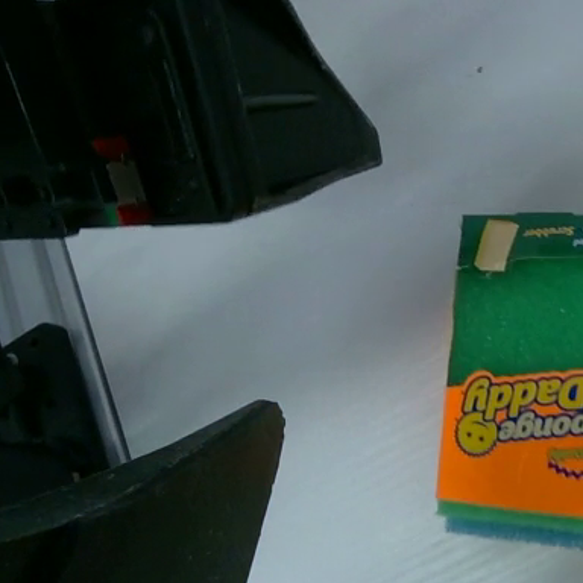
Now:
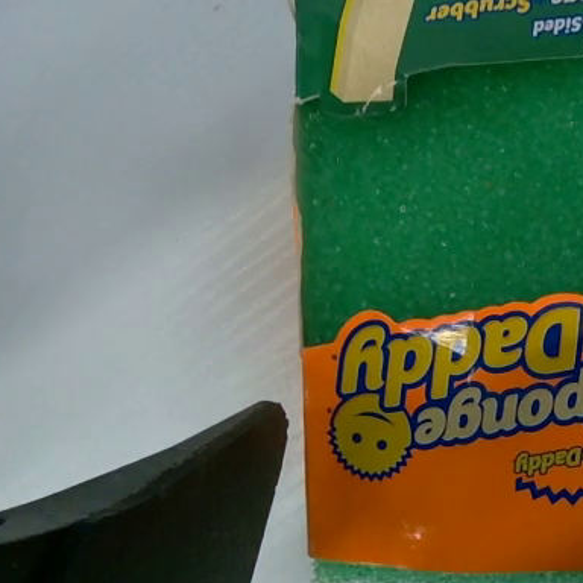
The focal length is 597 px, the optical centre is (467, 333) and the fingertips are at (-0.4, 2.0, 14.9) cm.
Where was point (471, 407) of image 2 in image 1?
[529, 422]
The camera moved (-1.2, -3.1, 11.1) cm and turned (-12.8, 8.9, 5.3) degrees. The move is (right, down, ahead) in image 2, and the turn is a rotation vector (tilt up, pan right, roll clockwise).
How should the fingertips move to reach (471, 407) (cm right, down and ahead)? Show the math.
Same point in image 1: (529, 422)
Lens distortion: small
Without the rotation = (529, 422) rotated by (12.8, -8.9, -5.3) degrees = (437, 286)
Shift in y = 286 - 407 = -121 px
Pixels from centre = 286 - 333 = -47 px
Depth = (focal length × move down - pixels from centre × move ahead) / shift = (597 × (-3.1) - (-47) × 11.1) / (-121) = (-1850.7 - (-521.7)) / (-121) = -1329 / (-121) = 11.0 cm
Right of the camera = (x - centre x) × depth / focal length = (471 - 467) × 11.0 / 597 = 0.1 cm
Down from the camera = (y - centre y) × depth / focal length = (407 - 333) × 11.0 / 597 = 1.4 cm
Offset = (right, down, depth) - fingertips = (0.1, 1.4, 11.0) - (-0.4, 2.0, 14.9) = (0.5, -0.6, -3.9) cm
Would closing now pinch that exact spot? no
